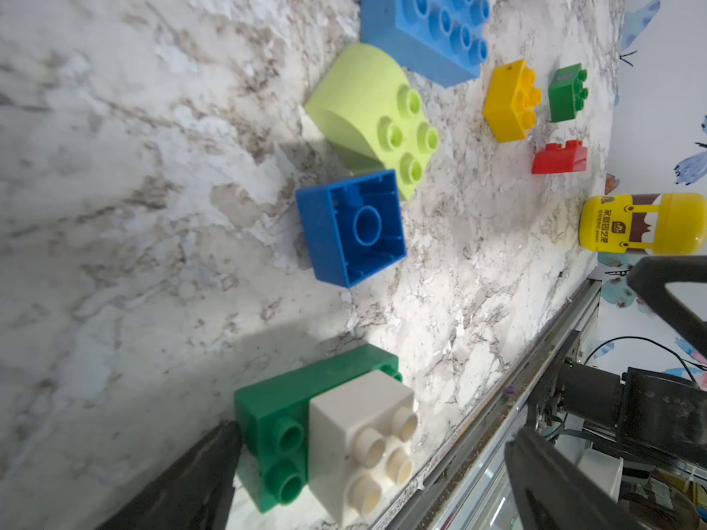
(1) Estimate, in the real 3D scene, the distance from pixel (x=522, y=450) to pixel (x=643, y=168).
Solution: 668 mm
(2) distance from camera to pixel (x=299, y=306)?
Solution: 118 mm
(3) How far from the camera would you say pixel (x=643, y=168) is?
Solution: 502 mm
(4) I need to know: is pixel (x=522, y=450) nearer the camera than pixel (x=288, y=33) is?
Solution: yes
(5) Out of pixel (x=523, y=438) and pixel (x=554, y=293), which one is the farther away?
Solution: pixel (x=554, y=293)
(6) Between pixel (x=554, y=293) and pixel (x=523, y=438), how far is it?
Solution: 355 mm
